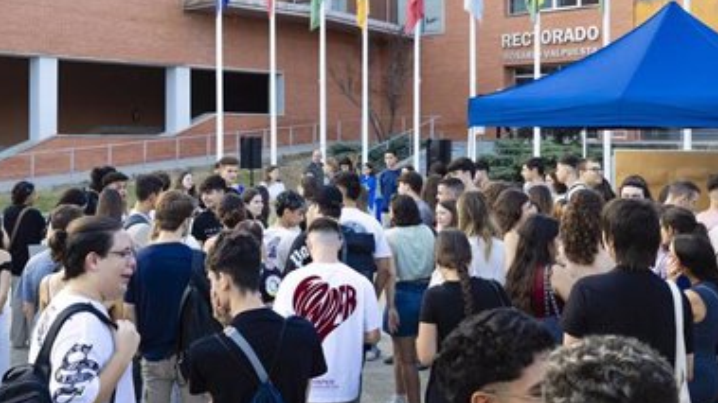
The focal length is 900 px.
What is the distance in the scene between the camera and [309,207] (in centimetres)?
739

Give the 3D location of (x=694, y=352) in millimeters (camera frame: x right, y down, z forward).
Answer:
(1617, 729, 4631)

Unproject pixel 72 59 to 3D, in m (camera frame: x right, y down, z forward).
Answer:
(-8.44, -4.18, 25.79)

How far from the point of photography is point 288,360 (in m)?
4.01

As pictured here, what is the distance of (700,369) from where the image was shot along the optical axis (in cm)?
468

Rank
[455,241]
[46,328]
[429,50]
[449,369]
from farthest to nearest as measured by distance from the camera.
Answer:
[429,50], [455,241], [46,328], [449,369]

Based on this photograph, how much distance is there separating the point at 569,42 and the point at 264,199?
878 inches

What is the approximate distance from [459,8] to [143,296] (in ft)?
93.5

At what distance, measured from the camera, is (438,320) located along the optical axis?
4.79 meters

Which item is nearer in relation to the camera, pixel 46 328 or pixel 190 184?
pixel 46 328

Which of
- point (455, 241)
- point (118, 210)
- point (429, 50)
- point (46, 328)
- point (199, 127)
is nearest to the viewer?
point (46, 328)

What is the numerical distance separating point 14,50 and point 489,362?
80.5 feet

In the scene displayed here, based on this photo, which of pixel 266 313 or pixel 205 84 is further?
pixel 205 84

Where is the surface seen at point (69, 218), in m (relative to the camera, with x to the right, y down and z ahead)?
(-1.97, 0.12, 6.01)

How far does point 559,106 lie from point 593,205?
3947 millimetres

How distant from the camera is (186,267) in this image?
5.38 m

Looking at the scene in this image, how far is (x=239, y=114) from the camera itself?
29.5 metres

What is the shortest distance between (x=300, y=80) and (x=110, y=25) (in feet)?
24.9

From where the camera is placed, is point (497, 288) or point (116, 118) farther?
point (116, 118)

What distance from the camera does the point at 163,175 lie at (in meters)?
7.81

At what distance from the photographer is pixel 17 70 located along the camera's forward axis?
29460 mm

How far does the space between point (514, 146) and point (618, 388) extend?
26.7 m

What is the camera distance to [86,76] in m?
31.5
